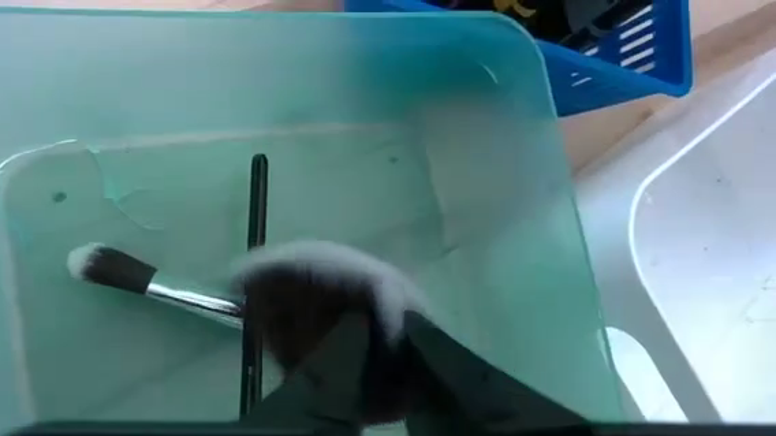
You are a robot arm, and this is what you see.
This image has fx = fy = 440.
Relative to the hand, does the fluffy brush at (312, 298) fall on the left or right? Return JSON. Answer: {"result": "left"}
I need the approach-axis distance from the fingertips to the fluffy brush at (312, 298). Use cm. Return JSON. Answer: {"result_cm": 1.8}
